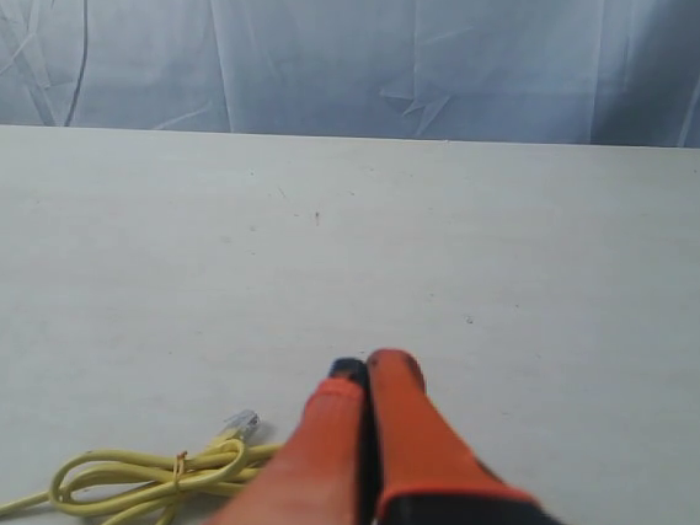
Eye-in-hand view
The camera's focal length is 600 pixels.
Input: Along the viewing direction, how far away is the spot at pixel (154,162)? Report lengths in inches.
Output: 23.8 in
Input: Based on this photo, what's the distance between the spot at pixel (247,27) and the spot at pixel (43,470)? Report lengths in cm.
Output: 61.9 cm
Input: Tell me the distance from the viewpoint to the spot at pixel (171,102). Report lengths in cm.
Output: 86.5 cm
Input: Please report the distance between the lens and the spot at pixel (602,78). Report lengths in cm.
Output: 72.2 cm
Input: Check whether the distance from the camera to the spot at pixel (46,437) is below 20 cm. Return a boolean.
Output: false
